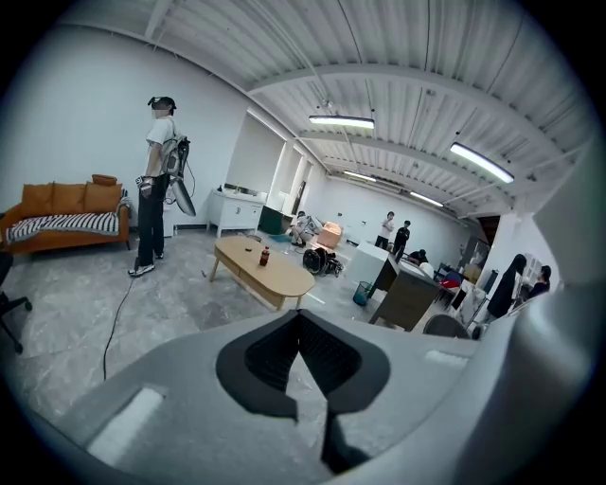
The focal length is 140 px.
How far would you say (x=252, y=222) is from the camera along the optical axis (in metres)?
2.978

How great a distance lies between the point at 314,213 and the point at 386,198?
115.10 inches

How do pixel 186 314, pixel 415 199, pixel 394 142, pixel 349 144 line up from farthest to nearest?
pixel 415 199
pixel 349 144
pixel 394 142
pixel 186 314

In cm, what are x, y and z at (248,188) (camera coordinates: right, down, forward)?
(-124.6, -127.6, 327.6)

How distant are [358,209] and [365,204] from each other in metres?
0.341

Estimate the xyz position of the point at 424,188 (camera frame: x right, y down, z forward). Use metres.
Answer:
(3.925, -1.610, 3.509)

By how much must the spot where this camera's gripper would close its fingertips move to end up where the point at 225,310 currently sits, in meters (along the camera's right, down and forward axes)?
(-0.644, 0.553, 0.975)

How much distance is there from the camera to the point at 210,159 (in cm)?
211.6

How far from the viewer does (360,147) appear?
10.807 ft

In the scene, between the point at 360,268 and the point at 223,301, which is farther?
the point at 360,268

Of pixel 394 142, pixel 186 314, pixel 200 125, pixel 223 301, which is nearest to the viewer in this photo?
pixel 186 314

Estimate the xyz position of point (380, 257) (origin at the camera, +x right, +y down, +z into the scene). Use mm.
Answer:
(1451, 307, 2371)

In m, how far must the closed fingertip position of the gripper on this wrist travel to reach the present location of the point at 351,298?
2.079

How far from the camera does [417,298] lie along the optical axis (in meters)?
1.114

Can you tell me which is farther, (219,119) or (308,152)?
(308,152)

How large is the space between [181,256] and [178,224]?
3.175 feet

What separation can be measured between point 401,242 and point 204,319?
5.302m

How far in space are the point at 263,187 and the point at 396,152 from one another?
3.322 metres

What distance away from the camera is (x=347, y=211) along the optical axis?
5505mm

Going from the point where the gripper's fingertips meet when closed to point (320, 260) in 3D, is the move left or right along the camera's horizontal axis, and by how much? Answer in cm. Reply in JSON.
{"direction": "right", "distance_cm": 33.3}

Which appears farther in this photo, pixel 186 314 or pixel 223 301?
pixel 223 301

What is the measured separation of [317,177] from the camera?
17.740 ft

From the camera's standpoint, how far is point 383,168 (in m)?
3.989

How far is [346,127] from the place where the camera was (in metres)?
2.614

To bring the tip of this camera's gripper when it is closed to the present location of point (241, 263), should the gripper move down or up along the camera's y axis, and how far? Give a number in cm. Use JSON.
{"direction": "down", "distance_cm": 12.9}

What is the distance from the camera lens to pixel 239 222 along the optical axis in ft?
8.755

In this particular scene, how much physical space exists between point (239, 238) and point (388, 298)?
1698 millimetres
